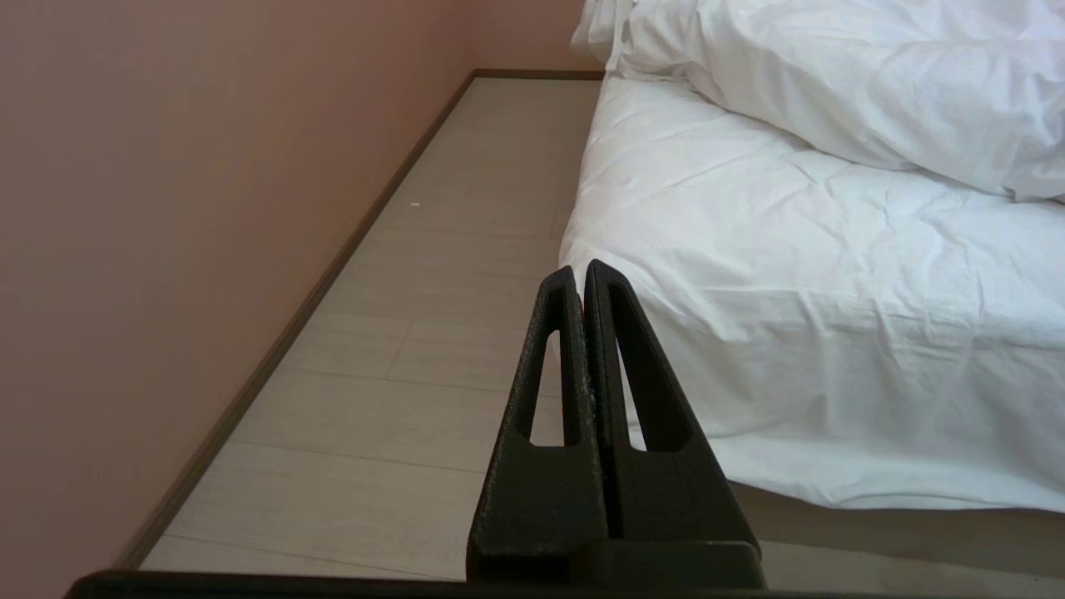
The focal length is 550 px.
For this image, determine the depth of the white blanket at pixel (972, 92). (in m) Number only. 0.596
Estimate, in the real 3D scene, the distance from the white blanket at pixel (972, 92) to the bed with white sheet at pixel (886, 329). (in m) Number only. 0.297
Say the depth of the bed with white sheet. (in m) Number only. 0.534
